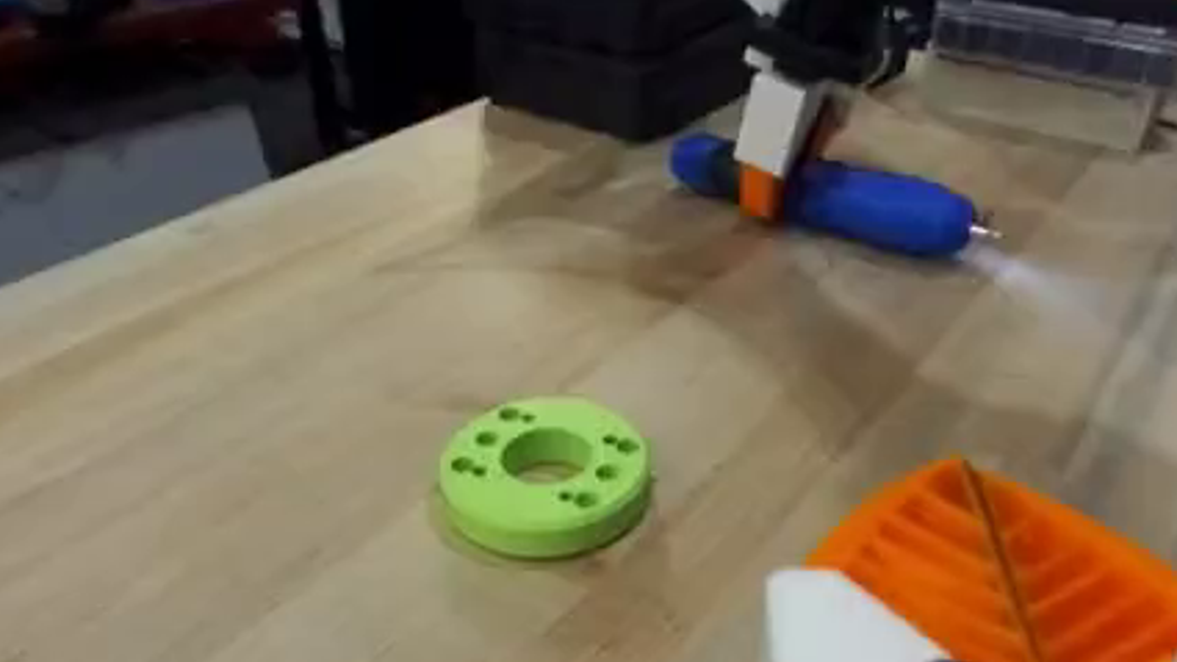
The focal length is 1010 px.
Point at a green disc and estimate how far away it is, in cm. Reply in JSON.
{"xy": [546, 466], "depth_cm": 45.2}
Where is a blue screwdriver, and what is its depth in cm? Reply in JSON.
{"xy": [890, 211], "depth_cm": 60.8}
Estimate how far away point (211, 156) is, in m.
1.53
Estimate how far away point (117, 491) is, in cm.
43.1
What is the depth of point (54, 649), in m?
0.36
